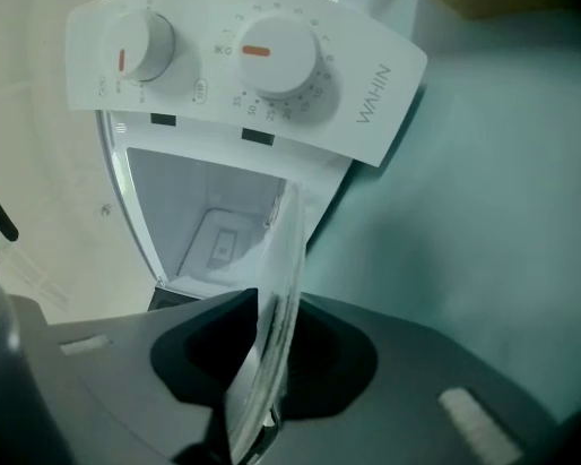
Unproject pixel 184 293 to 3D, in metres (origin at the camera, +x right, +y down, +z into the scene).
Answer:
(-0.202, 0.126, 0.296)

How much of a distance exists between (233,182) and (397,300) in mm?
423

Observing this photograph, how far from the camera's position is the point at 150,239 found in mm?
193

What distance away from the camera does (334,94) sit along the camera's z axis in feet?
0.232

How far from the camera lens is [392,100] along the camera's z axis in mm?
72

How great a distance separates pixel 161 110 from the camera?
2.61 inches

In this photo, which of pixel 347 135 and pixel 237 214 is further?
pixel 237 214

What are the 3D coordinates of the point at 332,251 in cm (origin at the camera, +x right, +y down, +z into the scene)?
(4.3, 2.0, 17.5)

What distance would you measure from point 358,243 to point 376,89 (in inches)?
4.25

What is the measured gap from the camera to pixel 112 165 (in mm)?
111

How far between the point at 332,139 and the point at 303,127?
0.062ft

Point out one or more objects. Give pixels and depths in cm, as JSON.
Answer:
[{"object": "control panel", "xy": [241, 63], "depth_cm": 4.7}]

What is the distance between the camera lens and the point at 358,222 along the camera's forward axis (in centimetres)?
14.0

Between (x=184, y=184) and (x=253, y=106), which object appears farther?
(x=184, y=184)

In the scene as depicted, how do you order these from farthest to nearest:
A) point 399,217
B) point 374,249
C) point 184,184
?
point 184,184 → point 374,249 → point 399,217

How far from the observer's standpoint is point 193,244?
364 millimetres

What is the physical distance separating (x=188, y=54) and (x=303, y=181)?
12.0cm

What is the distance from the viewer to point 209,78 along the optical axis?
6.0 cm
